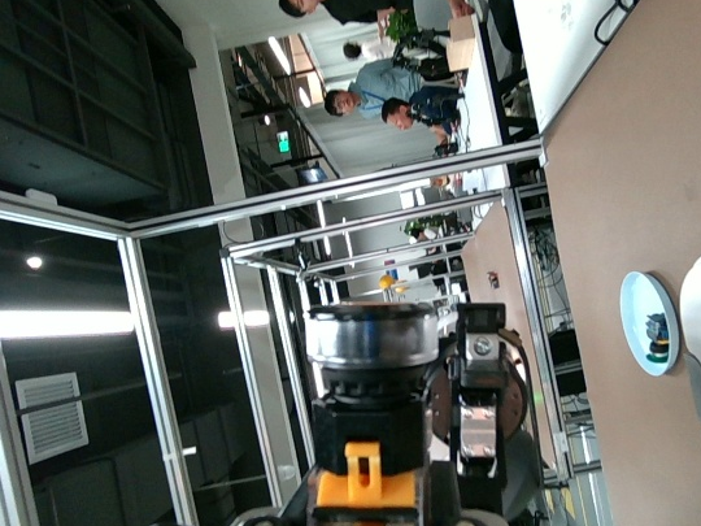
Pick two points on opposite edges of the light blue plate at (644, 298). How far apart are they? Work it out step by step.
Physical size ~ 17.7 cm
Edges: (637, 272), (662, 373)
Apparent size = sqrt((662 - 637)**2 + (373 - 272)**2) = 104 px
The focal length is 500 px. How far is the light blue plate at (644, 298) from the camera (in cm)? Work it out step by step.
Depth = focal length * physical size / apparent size = 500 * 17.7 / 104 = 85.1 cm
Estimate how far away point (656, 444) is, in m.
0.976
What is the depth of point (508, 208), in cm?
206.9
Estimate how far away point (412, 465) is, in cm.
12.7
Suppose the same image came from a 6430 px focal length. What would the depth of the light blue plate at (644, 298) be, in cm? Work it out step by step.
Depth = focal length * physical size / apparent size = 6430 * 17.7 / 104 = 1094.3 cm
